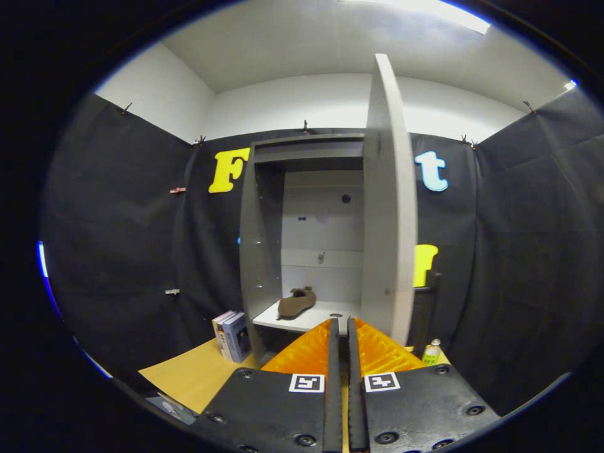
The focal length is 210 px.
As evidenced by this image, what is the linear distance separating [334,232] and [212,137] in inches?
47.13

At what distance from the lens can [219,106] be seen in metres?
1.341

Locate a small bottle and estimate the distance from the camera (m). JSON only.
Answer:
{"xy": [431, 353], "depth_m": 0.451}

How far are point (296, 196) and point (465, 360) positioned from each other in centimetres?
136.0

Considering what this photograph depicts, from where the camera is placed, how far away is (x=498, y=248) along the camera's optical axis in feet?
2.130

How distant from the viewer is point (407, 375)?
0.052 m

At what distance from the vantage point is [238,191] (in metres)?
1.102

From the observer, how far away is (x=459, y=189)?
0.876 meters

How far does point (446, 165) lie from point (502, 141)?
40.0cm

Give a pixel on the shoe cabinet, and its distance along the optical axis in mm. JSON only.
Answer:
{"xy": [260, 238], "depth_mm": 659}

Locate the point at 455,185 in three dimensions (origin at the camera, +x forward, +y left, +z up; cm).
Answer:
(88.5, -82.3, 27.3)

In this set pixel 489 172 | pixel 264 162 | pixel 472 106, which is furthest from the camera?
pixel 472 106

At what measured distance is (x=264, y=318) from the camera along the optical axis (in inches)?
21.81

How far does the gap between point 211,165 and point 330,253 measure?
3.204 feet

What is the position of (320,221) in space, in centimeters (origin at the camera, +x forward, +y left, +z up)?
(82.2, -7.3, 2.2)

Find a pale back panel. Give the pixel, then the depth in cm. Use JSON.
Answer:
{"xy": [321, 220], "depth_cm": 82.1}

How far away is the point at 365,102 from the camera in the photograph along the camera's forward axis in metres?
1.092

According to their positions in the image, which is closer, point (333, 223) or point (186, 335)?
point (333, 223)

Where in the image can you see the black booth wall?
[123, 238]

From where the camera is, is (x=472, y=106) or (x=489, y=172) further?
(x=472, y=106)

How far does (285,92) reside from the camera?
1.229 meters
